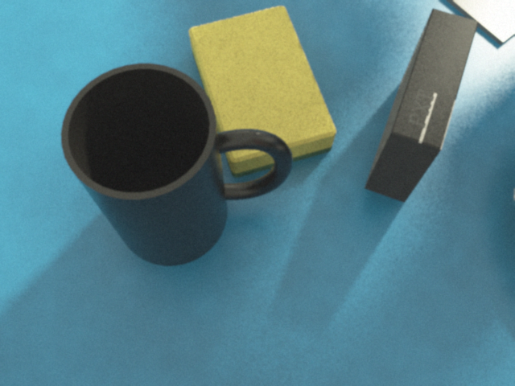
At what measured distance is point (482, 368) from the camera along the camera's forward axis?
0.304m

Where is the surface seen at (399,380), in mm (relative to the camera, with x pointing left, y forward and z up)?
(-77, 301, -102)

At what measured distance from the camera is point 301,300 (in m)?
0.318

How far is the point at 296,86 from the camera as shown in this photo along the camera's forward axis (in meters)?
0.343

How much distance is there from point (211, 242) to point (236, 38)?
5.29 inches

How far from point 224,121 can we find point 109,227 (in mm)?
94

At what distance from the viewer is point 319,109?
0.337 metres

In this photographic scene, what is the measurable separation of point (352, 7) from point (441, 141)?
16.6cm

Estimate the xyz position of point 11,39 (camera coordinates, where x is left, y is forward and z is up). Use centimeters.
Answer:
(17.2, 38.6, 10.8)

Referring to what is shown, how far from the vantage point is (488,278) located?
1.061 ft

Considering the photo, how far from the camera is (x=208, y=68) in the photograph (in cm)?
34.8

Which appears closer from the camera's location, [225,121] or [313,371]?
[313,371]

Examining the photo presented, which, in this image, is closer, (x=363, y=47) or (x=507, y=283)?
(x=507, y=283)

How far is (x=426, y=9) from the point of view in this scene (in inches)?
15.68

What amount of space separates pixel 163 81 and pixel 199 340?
0.144m

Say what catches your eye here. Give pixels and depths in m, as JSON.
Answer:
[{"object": "box", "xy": [422, 105], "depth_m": 0.283}]

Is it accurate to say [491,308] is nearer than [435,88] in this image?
No

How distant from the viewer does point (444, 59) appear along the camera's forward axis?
293 millimetres
